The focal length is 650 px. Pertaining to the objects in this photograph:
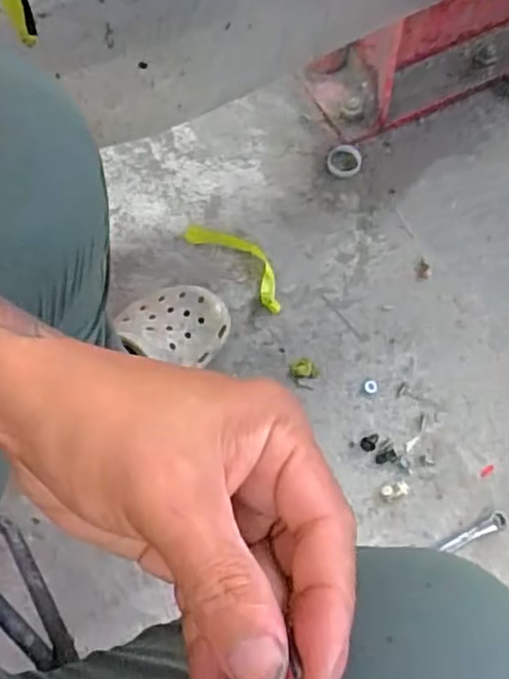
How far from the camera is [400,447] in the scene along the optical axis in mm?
732

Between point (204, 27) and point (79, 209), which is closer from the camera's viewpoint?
point (79, 209)

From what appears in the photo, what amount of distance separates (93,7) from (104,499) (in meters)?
0.448

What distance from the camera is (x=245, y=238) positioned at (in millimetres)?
815

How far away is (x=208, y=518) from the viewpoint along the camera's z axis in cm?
18.0

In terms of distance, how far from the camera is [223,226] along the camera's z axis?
0.816 metres

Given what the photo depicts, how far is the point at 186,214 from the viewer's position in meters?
0.820

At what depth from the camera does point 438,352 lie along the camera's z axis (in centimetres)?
77.6

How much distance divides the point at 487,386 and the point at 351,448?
7.07 inches

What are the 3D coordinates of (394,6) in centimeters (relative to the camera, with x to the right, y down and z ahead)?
(15.5, -37.1, 73.0)

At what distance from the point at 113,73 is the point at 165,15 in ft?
0.244

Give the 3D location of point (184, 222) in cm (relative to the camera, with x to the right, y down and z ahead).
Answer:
(-9.0, -14.8, 81.8)

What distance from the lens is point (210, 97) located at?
658 mm

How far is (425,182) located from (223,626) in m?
0.781

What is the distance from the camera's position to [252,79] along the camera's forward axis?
66.3 cm

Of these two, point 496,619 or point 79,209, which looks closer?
point 496,619

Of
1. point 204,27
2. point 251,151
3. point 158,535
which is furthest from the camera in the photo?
point 251,151

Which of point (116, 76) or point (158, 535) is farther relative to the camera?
point (116, 76)

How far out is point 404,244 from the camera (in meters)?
0.830

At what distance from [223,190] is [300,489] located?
689 mm

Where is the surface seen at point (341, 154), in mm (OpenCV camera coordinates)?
(114, -244, 863)

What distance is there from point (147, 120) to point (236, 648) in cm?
57.4

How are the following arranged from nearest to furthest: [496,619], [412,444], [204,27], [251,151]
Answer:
[496,619]
[204,27]
[412,444]
[251,151]
